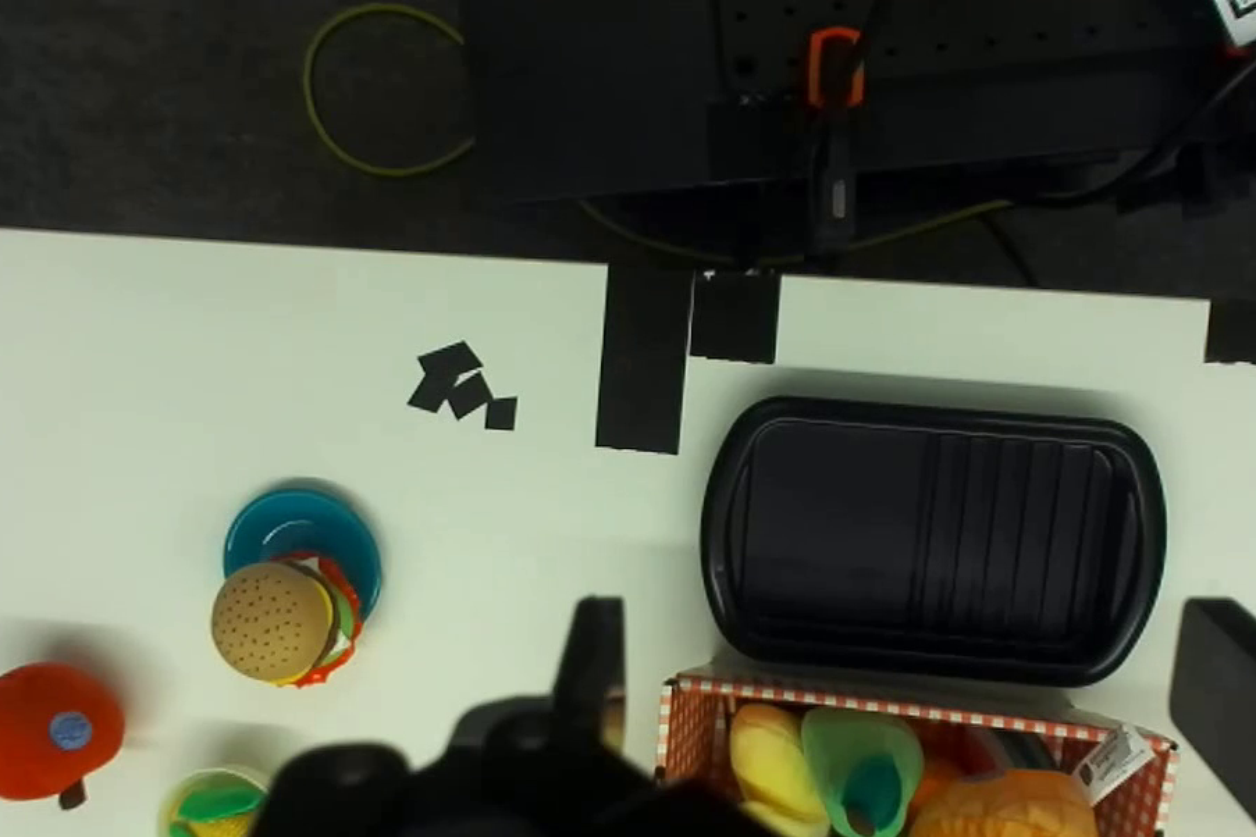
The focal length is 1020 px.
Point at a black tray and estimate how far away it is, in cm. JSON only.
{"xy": [931, 540], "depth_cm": 60.2}
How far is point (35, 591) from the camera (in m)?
0.66
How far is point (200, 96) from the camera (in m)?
1.42
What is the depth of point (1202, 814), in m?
0.62
